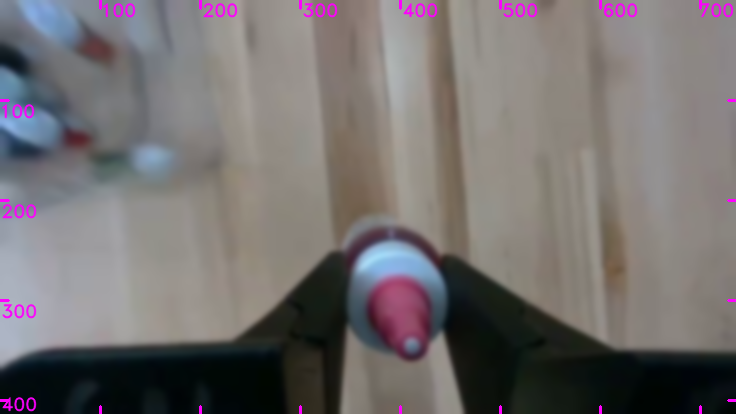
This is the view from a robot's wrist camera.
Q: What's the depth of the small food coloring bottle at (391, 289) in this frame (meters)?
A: Around 0.087 m.
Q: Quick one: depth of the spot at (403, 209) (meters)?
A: Around 0.244 m.
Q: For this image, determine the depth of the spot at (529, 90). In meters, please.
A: Around 0.245 m.
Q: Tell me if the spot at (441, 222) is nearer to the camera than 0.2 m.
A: No.
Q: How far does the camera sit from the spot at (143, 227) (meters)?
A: Around 0.237 m.
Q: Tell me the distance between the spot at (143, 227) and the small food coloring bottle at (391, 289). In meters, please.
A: Around 0.213 m.
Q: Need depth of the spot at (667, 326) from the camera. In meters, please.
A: Around 0.253 m.
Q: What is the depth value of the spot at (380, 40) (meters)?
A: Around 0.241 m.
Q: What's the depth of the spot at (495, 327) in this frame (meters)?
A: Around 0.066 m.
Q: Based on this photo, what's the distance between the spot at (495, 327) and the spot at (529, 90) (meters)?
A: Around 0.221 m.
